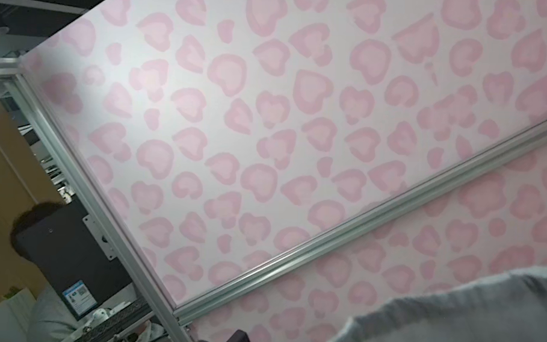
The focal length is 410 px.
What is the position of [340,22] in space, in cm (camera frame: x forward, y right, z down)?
(69.4, 11.7, -23.9)

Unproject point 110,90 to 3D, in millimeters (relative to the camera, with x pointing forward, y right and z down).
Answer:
(742, -295, -137)

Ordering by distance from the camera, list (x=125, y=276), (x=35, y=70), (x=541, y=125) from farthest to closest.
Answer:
1. (x=125, y=276)
2. (x=35, y=70)
3. (x=541, y=125)

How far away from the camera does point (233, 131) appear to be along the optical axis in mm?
752

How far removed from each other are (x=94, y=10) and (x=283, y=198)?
45.8 centimetres

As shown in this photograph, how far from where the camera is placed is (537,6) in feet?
2.165

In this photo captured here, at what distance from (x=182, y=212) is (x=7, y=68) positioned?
0.370m

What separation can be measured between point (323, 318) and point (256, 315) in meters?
0.140

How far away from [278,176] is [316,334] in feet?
1.088

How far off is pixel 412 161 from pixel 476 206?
0.486 ft

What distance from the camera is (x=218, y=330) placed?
85.9cm

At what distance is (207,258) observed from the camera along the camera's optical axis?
81.4cm

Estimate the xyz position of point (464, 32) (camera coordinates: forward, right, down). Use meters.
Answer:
(0.682, 0.326, -0.220)

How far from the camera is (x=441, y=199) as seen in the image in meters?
0.754

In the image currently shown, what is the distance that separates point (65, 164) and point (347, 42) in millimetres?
551

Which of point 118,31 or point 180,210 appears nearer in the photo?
point 118,31

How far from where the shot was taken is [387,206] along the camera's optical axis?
73.0 centimetres

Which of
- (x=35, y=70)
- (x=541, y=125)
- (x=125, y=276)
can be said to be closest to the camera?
(x=541, y=125)

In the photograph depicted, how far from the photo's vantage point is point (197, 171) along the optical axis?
77.2cm

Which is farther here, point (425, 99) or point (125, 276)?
point (125, 276)

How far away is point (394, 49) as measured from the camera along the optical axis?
0.699 m

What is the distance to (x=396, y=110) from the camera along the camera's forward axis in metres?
0.723

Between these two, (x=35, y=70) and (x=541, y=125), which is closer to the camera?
(x=541, y=125)
